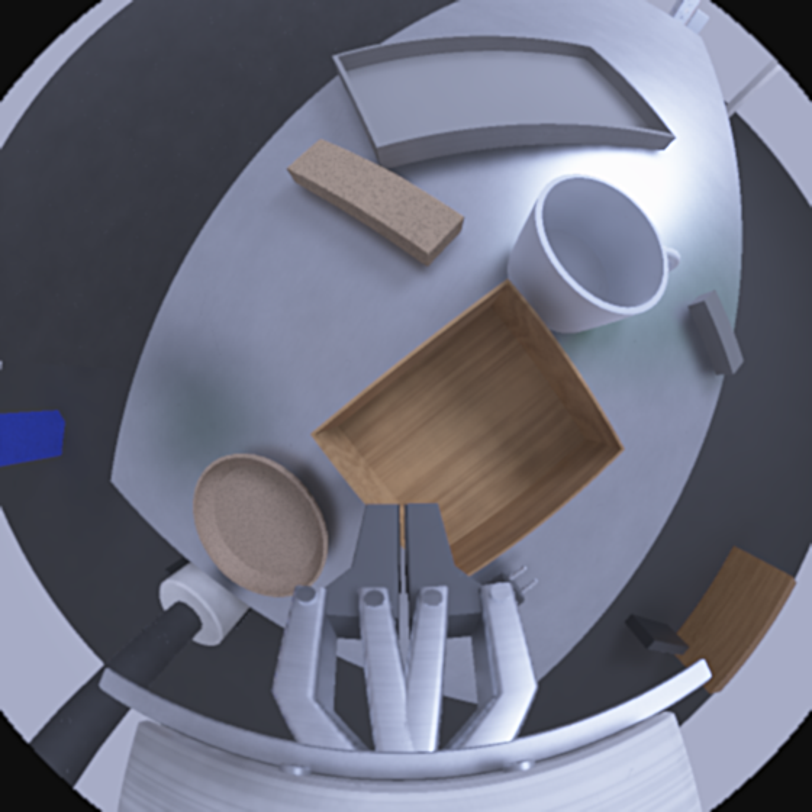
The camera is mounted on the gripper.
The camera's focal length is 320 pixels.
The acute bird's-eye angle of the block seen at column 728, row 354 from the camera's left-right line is 58 degrees.
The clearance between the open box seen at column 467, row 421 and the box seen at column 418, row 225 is 0.05 m.
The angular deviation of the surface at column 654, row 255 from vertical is 1 degree.
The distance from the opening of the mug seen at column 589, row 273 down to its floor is 0.07 m.
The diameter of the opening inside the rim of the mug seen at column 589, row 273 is 0.09 m.
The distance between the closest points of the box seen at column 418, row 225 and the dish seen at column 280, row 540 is 0.18 m.
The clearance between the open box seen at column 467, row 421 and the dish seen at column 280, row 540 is 0.04 m.
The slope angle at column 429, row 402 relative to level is 0 degrees.
